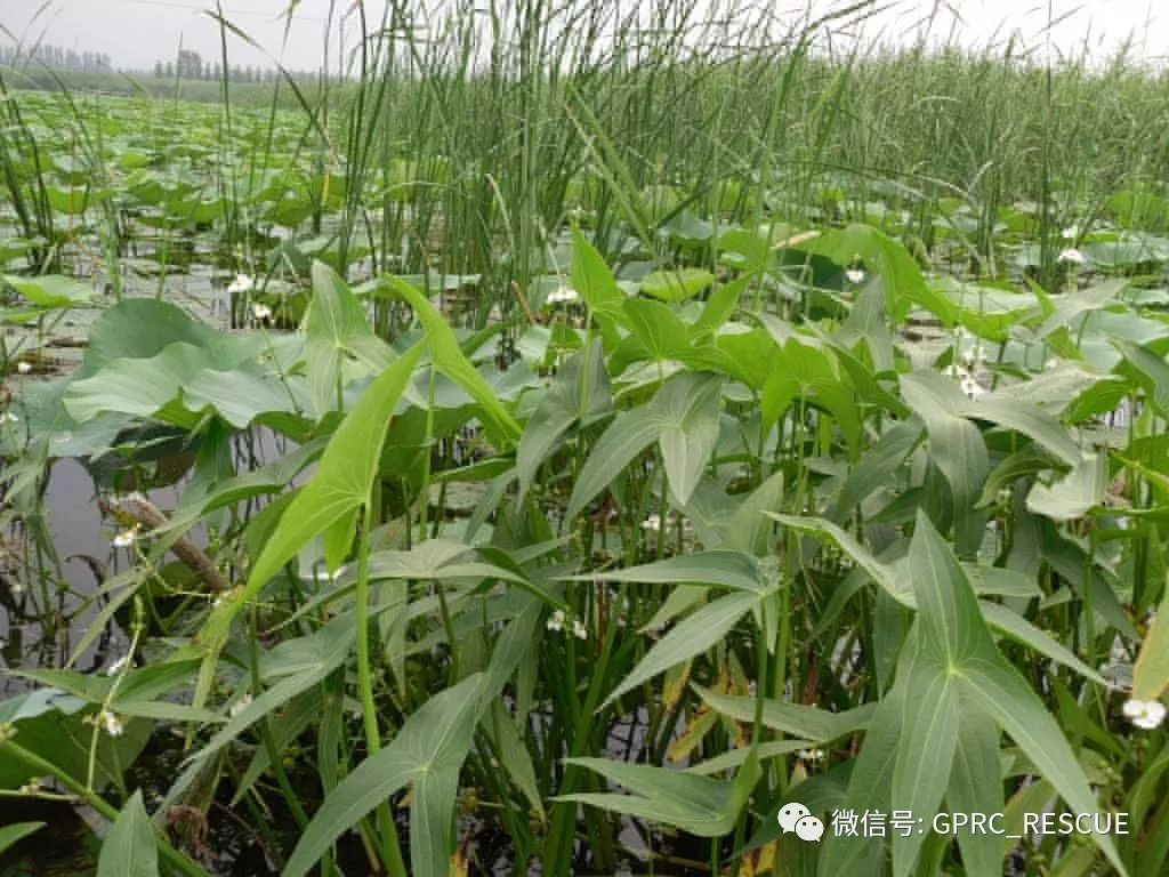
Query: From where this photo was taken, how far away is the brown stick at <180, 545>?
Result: approx. 76.4 in
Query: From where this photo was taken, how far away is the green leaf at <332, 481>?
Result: approx. 55.3 in
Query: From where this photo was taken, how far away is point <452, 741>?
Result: approx. 63.9 in
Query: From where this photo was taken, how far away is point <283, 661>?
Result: approx. 71.2 in
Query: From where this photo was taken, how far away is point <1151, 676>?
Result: approx. 59.1 in
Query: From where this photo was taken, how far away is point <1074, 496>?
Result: approx. 68.2 in
